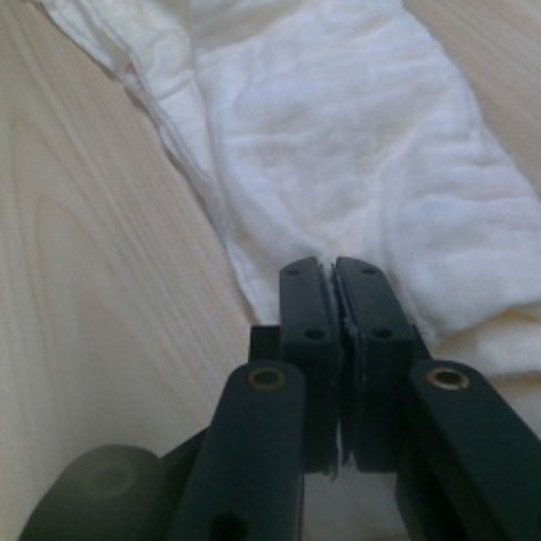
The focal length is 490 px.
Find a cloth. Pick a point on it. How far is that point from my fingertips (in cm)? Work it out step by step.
Where the fingertips would meet: pixel (321, 307), depth ~ 11.2 cm
Cloth: pixel (348, 136), depth ~ 11.3 cm
Forward = object depth - fingertip depth = 11.3 - 11.2 = 0.1 cm
Right of the fingertips ~ 0.6 cm
Down from the fingertips ~ -4.0 cm
Straight-line distance = sqrt(forward**2 + right**2 + down**2) = sqrt(0.1**2 + 0.6**2 + (-4.0)**2) = 4.0 cm
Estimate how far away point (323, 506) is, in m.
0.100
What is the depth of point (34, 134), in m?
0.163
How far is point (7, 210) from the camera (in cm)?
15.0
